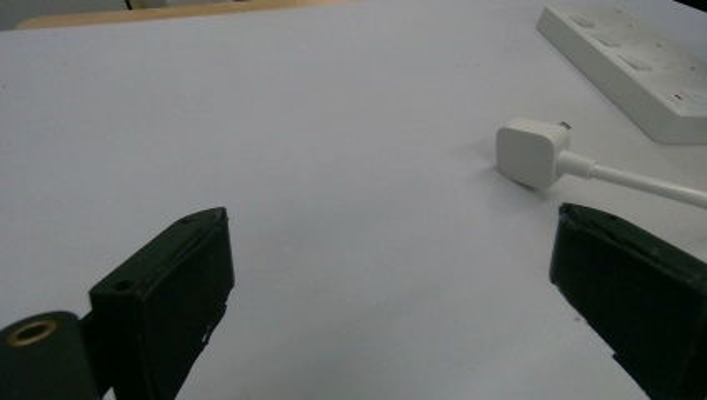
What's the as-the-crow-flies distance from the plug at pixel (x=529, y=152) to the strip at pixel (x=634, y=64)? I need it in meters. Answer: 0.183 meters
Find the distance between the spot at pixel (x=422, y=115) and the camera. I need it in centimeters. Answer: 27.0 centimeters
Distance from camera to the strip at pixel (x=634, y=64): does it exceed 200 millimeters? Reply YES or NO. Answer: YES
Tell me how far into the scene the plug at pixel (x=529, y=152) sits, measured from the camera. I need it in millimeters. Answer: 207 millimeters
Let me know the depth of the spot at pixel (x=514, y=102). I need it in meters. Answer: 0.292 meters
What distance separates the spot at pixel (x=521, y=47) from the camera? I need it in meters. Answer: 0.368 meters
